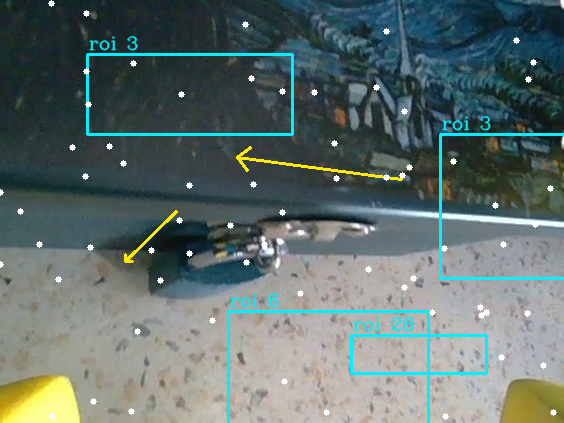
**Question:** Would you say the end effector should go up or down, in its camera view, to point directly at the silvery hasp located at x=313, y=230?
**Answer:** up

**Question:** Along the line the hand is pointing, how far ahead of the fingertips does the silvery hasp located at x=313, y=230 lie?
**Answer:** around 0.01 metres

